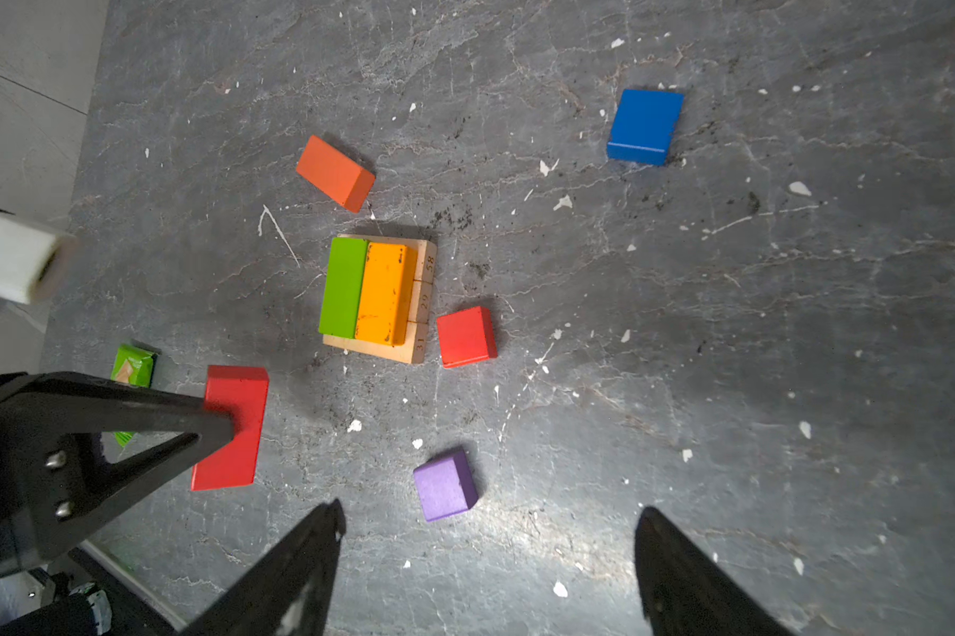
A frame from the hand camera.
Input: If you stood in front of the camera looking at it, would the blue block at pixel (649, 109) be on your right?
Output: no
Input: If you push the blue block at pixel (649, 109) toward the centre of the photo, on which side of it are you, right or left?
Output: right
